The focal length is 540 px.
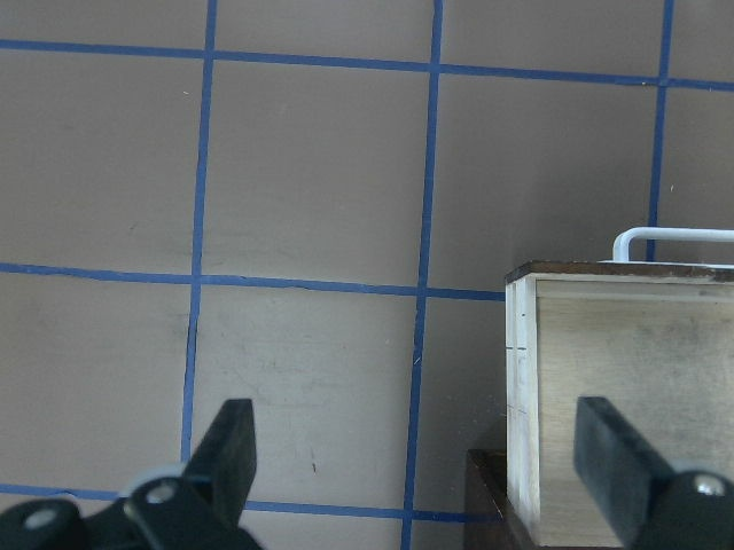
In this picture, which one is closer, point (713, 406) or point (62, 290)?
point (713, 406)

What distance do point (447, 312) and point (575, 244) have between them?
0.503ft

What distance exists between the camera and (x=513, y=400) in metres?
0.447

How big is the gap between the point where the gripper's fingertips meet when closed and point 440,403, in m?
0.425

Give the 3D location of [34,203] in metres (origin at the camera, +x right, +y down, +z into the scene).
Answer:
(-0.360, -0.074, 0.564)

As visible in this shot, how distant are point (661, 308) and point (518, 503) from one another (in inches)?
8.21

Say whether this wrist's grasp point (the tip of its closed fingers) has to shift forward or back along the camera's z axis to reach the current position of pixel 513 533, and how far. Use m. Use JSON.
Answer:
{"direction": "forward", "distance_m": 0.230}

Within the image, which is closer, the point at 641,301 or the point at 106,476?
the point at 641,301

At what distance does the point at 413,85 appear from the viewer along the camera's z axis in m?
0.567

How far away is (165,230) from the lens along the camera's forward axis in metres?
0.566

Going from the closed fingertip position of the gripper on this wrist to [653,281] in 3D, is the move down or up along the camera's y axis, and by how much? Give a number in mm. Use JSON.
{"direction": "up", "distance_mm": 32}

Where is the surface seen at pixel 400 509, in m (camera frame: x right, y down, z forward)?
(0.026, 0.251, 0.569)

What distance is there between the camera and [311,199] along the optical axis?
56.7 cm

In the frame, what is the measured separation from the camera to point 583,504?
0.442m

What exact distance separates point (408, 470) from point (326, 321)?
181 mm

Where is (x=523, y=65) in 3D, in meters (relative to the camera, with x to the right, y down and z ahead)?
(0.156, -0.220, 0.568)

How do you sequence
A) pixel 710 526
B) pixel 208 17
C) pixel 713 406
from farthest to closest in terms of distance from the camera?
pixel 208 17
pixel 713 406
pixel 710 526

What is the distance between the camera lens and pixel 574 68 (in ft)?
1.864

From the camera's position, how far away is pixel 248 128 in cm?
56.6

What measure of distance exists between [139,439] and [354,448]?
0.749 feet

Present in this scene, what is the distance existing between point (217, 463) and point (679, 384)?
455mm

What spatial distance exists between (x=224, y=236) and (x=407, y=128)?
0.738ft

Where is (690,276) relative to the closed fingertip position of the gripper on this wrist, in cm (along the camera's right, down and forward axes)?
(22.7, -3.6, 24.6)

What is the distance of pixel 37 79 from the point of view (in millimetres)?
563

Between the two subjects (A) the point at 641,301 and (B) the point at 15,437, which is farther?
(B) the point at 15,437

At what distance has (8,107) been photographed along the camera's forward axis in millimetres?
563

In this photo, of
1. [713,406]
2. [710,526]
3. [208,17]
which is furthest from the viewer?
[208,17]
